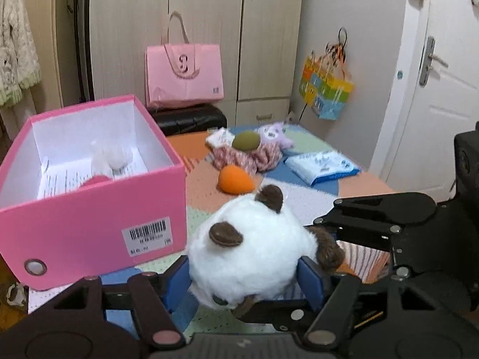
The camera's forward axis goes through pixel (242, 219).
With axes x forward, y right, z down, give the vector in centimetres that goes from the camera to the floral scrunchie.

[42.2, 2.5, -6.6]

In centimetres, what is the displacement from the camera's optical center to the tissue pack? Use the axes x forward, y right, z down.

[44.5, 13.8, -5.9]

